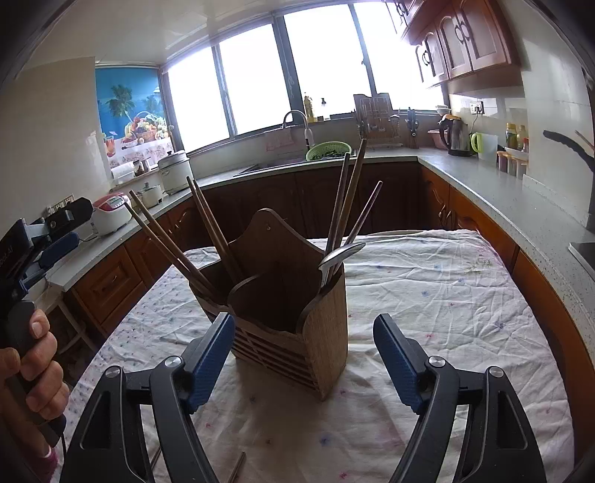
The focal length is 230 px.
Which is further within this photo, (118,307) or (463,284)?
(118,307)

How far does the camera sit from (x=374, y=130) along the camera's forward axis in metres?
1.37

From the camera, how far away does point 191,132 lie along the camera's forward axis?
6.506 ft

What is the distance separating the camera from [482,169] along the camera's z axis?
28.01 inches

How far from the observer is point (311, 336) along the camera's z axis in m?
0.16

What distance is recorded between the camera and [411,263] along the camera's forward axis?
0.39 metres

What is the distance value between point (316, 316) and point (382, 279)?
0.795ft

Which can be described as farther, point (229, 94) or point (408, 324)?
point (229, 94)

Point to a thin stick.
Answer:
(236,468)

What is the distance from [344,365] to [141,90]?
2.67 meters

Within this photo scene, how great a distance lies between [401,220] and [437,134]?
2.246 ft

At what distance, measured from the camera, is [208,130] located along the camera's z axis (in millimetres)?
1950

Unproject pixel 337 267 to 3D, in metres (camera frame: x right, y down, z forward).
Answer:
(0.028, 0.010, 0.184)

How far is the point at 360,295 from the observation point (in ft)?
1.15

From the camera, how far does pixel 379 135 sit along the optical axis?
1380mm

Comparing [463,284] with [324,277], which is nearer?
[324,277]

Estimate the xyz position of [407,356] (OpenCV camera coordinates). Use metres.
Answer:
(0.039, 0.037, 0.072)

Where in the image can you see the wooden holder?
[294,316]

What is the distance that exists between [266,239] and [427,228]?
110.7 centimetres
